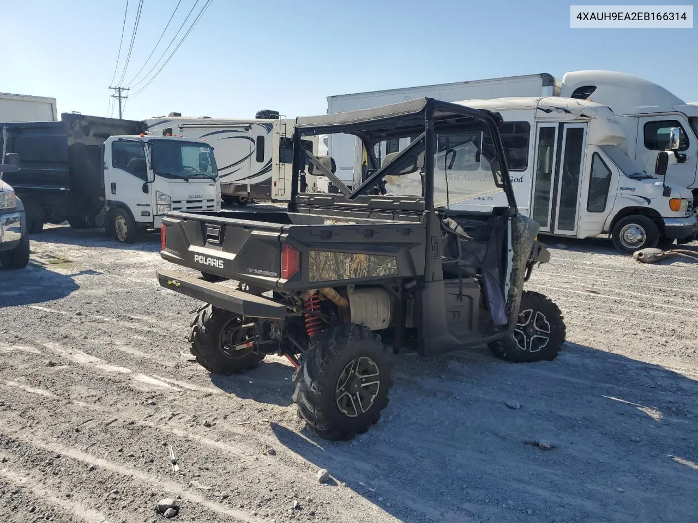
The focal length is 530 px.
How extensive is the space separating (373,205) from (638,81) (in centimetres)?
1040

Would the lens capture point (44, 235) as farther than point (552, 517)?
Yes

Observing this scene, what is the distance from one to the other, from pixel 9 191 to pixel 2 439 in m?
6.01

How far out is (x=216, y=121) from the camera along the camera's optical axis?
1784cm

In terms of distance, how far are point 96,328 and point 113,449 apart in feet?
9.03

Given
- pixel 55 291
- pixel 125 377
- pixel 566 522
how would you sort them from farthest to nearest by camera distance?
pixel 55 291, pixel 125 377, pixel 566 522

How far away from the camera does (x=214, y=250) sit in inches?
145

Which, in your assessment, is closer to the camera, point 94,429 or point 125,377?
point 94,429

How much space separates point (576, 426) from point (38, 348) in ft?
15.6

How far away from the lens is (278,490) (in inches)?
114

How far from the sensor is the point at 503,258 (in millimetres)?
4566

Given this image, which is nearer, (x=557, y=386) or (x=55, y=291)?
(x=557, y=386)

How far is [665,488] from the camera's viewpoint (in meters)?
2.99

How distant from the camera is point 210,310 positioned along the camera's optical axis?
170 inches

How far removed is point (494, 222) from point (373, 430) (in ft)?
6.98

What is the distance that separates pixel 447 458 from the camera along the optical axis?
3277mm

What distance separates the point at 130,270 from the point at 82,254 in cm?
211

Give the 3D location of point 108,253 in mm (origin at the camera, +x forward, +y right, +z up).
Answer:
(10336, -4713, 166)

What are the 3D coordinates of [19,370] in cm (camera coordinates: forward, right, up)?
(446, -279, -93)

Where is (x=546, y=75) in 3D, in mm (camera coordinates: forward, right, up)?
(11953, 4486, 4213)

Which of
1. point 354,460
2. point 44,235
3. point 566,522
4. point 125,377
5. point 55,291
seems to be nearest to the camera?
point 566,522

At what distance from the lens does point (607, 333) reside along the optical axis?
589 cm

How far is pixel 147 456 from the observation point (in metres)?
3.20
